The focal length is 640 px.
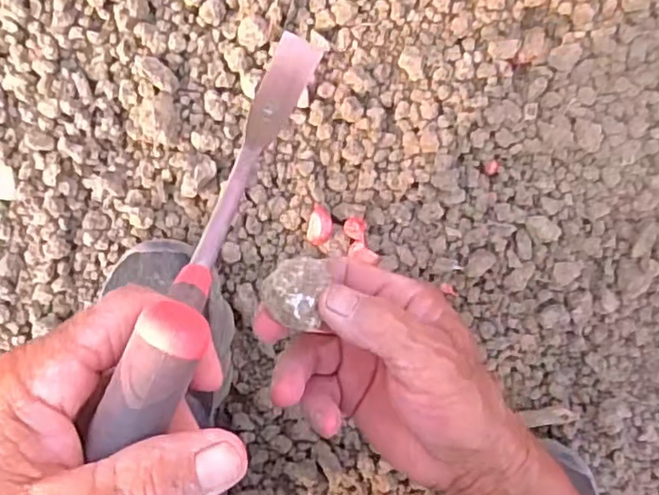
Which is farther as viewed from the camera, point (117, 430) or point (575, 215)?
point (575, 215)

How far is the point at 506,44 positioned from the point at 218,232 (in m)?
0.29

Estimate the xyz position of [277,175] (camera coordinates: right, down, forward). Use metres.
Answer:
(-0.040, -0.055, 0.488)

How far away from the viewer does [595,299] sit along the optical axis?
0.49m

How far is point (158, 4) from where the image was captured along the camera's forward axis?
1.522 ft

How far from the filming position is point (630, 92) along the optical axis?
46.7 centimetres

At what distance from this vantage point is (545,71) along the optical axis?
484 mm

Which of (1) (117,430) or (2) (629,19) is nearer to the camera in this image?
(1) (117,430)

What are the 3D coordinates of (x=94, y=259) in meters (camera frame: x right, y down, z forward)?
(-0.181, 0.009, 0.487)

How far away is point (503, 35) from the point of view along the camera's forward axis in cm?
46.6

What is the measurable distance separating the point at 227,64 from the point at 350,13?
0.324 ft

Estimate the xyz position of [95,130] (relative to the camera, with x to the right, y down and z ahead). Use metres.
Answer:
(-0.176, -0.088, 0.474)

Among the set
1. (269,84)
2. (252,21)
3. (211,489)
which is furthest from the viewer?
(252,21)

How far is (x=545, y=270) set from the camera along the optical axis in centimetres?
49.1

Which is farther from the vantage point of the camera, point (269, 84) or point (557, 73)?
point (557, 73)

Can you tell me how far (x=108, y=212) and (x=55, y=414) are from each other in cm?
31.1

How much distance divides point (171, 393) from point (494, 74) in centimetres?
36.5

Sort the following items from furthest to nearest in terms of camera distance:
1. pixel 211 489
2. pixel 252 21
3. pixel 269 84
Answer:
pixel 252 21, pixel 269 84, pixel 211 489

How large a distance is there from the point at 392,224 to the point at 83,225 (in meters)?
0.24

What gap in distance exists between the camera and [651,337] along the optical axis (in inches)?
19.72

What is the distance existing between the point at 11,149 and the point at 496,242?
14.69 inches

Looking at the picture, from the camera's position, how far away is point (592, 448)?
50.7 cm

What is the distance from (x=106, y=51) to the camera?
1.540 feet
